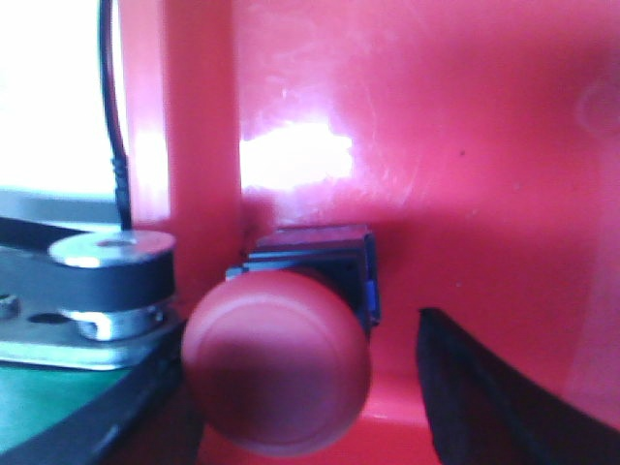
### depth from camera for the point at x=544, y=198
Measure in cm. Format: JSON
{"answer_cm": 15.3}

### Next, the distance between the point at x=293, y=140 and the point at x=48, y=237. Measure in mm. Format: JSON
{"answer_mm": 80}

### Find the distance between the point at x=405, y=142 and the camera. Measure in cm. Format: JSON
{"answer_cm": 15.7}

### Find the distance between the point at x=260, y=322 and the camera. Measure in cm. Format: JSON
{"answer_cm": 9.1}

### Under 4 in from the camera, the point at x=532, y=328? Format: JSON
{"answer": false}

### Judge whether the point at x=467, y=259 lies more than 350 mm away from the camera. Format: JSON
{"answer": false}

